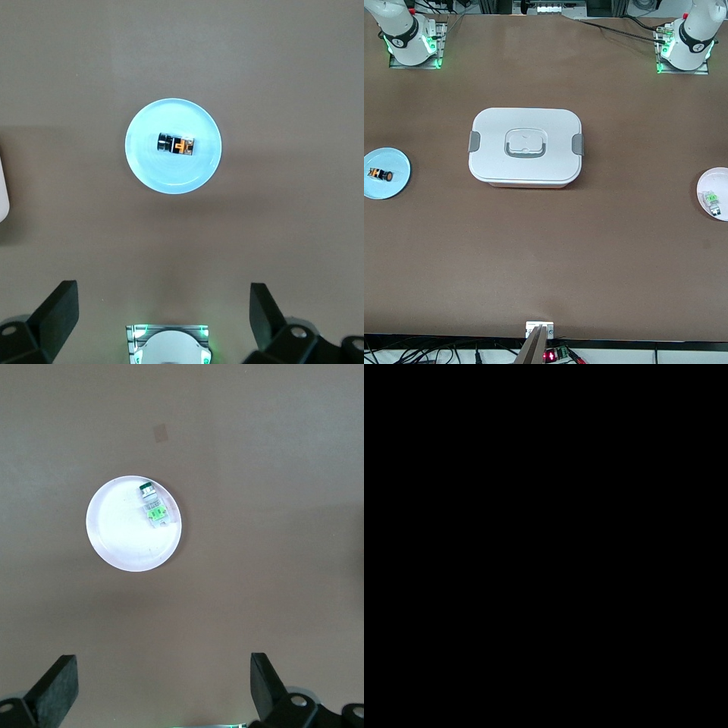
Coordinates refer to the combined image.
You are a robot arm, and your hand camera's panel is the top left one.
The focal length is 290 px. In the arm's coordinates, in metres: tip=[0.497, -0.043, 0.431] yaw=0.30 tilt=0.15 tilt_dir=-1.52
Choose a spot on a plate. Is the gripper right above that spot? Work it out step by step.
Plate: pixel (150, 162)
Going straight down, the gripper lands at: (185, 157)
Error right in the image ≈ -0.071 m
Error up in the image ≈ -0.009 m
Image right, in the arm's axes = (cos(yaw), sin(yaw)) = (cos(0.30), sin(0.30)) = (0.955, 0.296)
Image up, in the arm's axes = (-sin(yaw), cos(yaw)) = (-0.296, 0.955)
Move = error right × image right + error up × image up = -0.071 × (0.955, 0.296) + (-0.009) × (-0.296, 0.955) = (-0.065, -0.030) m
New position = tip + move = (0.497, -0.043) + (-0.065, -0.030) = (0.432, -0.073) m
Length of the move = √((-0.065)² + (-0.030)²) = 0.072 m
Lined up (within 0.02 m)? 0.072 ≥ 0.02, so no
